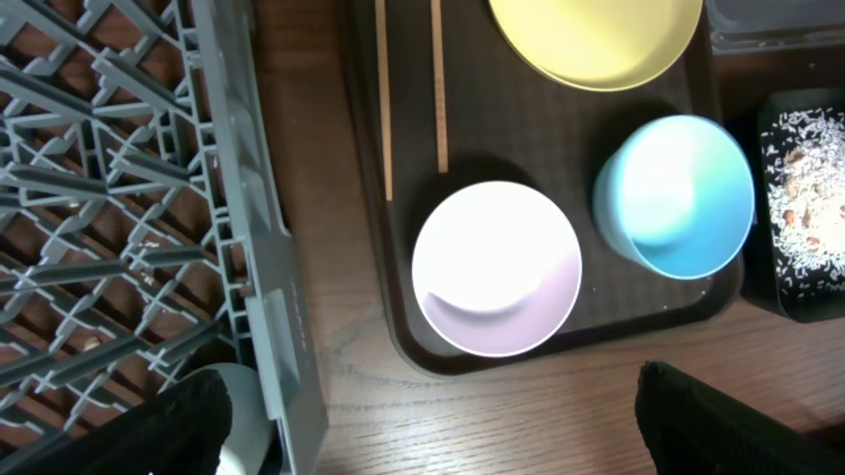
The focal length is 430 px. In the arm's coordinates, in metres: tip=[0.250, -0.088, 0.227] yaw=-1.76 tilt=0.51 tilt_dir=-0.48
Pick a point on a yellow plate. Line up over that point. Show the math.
Yellow plate: pixel (602, 45)
Going straight down, the gripper lands at: (375, 292)
Gap right in the image ≈ 0.183 m
Gap up in the image ≈ 0.203 m
Image right, in the arm's axes = (cos(yaw), sin(yaw)) = (cos(-1.76), sin(-1.76)) = (-0.188, -0.982)
Image up, in the arm's axes = (-sin(yaw), cos(yaw)) = (0.982, -0.188)
Move = gap right * image right + gap up * image up = 0.183 * (-0.188, -0.982) + 0.203 * (0.982, -0.188) = (0.165, -0.218) m
Target = tip + move = (0.250, -0.088) + (0.165, -0.218) = (0.415, -0.306) m
Length of the move = sqrt(0.165^2 + (-0.218)^2) = 0.273 m
Lined up to begin with (within 0.02 m)? 0.273 >= 0.02, so no
